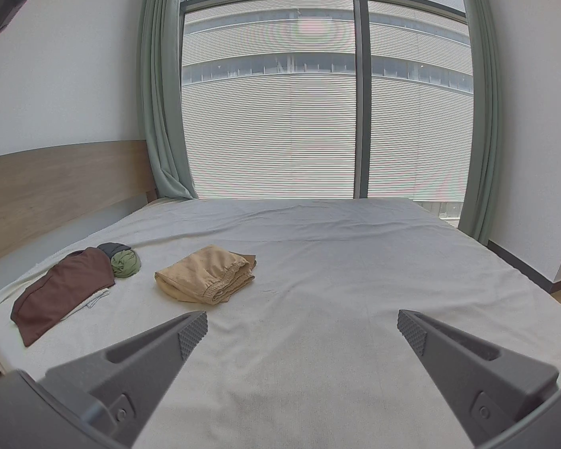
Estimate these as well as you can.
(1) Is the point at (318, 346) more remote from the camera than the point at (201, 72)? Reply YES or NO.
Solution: NO
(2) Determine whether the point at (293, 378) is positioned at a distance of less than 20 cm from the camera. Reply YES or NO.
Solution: NO
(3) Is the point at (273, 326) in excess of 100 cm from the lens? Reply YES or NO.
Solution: NO
